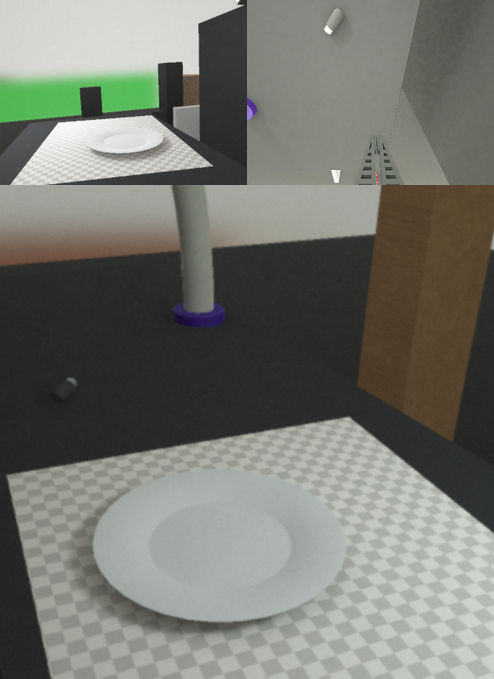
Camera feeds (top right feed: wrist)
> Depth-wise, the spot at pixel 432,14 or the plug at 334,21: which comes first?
It's the plug at 334,21.
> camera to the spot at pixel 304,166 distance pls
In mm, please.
About 566 mm.
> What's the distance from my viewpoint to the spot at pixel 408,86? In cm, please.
Looks like 111.7 cm.
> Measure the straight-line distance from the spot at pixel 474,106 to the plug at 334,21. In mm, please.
Best guess: 541 mm.
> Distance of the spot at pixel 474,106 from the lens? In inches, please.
17.7 in.
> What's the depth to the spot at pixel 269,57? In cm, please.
Depth: 28.4 cm.
